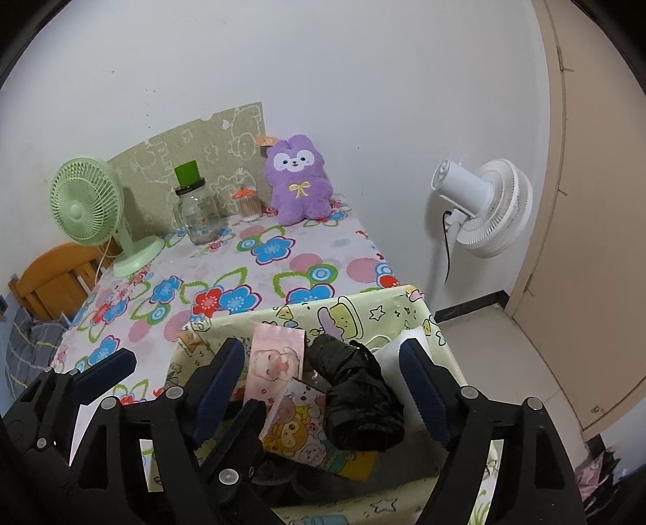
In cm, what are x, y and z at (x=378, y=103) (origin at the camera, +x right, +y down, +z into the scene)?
(15.0, -45.0, 52.0)

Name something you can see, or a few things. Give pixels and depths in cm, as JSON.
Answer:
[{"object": "pink packet", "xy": [279, 364], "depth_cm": 17.3}]

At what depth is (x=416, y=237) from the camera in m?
0.791

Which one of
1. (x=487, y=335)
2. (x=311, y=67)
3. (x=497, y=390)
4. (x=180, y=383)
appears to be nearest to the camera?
(x=180, y=383)

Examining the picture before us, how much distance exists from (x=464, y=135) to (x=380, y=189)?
34.2cm

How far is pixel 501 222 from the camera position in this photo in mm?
456

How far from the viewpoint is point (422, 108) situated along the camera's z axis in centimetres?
53.3

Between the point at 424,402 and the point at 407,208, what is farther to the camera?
the point at 407,208

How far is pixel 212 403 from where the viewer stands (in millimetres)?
76

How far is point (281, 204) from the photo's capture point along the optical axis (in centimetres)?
51.2

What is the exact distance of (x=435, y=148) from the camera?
60.9cm

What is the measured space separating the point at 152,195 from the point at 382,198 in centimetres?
67.0

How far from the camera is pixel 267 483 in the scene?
0.389ft

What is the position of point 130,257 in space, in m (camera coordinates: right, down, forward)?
(-0.494, -0.051, 0.505)

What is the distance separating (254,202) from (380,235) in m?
0.407

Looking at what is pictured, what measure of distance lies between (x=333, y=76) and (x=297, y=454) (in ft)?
2.266

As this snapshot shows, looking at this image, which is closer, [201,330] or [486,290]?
[201,330]

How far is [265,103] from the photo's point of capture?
487 millimetres
